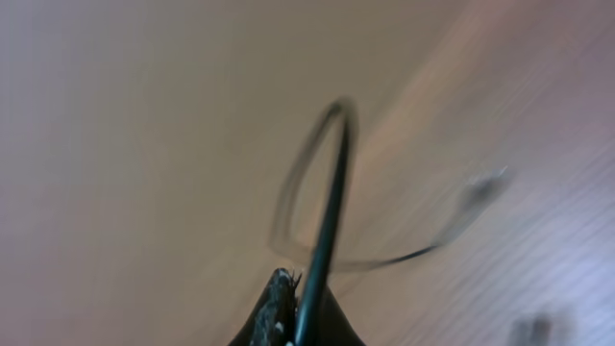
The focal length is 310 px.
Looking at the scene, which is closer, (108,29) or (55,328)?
(108,29)

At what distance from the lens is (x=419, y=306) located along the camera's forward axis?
1.210 feet

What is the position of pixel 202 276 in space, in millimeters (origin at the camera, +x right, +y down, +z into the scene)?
(-195, 199, 590)

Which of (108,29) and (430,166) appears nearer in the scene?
(108,29)

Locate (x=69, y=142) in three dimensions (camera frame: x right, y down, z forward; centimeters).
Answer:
(-28.3, -3.5, 37.2)

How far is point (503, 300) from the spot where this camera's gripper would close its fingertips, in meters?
0.300

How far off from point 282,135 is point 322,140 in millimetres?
68

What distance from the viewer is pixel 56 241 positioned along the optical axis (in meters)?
0.448

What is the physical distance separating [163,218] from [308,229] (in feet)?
0.803

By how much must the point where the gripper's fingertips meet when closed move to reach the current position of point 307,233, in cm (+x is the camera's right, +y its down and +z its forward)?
(0.6, 7.7, 47.4)

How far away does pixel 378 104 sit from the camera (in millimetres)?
486

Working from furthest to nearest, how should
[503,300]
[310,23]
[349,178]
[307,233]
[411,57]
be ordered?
[307,233], [349,178], [411,57], [310,23], [503,300]

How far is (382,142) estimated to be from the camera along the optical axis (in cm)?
48.0

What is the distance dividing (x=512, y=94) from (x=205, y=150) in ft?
1.271

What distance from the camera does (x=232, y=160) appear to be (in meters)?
0.462

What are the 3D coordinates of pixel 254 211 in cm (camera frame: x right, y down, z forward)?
(-8.7, 6.9, 53.6)

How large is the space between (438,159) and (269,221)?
0.998ft

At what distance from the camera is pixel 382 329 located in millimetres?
399

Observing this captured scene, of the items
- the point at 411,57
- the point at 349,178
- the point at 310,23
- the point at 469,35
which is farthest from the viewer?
the point at 349,178

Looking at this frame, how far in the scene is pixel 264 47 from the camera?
0.380 meters

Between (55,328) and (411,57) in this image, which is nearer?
(411,57)

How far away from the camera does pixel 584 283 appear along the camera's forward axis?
0.260 meters

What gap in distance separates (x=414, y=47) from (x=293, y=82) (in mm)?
186

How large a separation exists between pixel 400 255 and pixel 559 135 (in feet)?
0.716

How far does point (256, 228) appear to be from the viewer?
56.0 centimetres

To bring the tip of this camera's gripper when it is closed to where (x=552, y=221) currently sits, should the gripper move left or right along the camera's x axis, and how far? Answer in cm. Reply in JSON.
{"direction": "right", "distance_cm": 23.1}

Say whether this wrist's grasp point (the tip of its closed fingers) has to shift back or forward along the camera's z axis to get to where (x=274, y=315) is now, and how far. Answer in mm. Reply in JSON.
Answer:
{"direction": "back", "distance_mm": 29}
